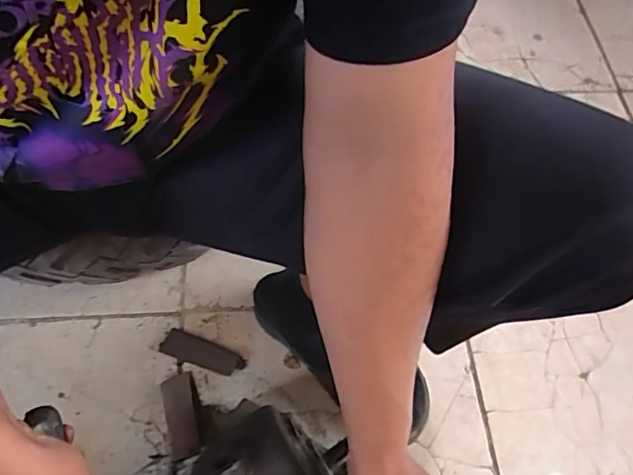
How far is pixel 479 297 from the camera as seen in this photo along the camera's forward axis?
0.343 m

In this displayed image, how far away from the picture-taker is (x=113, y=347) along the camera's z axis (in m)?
0.700

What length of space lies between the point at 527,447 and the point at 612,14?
826 mm

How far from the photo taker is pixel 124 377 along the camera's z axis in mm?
684

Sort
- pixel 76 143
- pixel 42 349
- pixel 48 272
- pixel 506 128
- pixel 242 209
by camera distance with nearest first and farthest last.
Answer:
pixel 76 143
pixel 506 128
pixel 242 209
pixel 48 272
pixel 42 349

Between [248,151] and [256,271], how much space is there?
36.4 centimetres

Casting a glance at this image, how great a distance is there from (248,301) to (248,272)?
43mm

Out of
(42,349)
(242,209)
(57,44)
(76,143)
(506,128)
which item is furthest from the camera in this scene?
(42,349)

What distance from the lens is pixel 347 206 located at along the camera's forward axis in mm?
318

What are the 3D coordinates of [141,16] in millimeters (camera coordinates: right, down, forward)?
(-92, -115, 264)

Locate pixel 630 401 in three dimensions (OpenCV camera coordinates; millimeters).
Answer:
(417, 217, 708)

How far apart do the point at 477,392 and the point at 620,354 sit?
20.9 cm

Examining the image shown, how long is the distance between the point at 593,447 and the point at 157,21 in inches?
28.08

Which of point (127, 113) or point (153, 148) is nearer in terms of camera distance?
point (127, 113)

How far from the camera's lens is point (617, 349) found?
737 mm

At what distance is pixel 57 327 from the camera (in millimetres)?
702

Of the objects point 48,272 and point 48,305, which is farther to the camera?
point 48,305

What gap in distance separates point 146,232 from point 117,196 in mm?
42

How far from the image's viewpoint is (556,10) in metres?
1.003

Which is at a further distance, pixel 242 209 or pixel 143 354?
pixel 143 354

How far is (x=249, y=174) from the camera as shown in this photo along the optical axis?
40.7cm

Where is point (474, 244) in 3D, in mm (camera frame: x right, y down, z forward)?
(103, 5, 345)

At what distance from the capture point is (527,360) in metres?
0.737
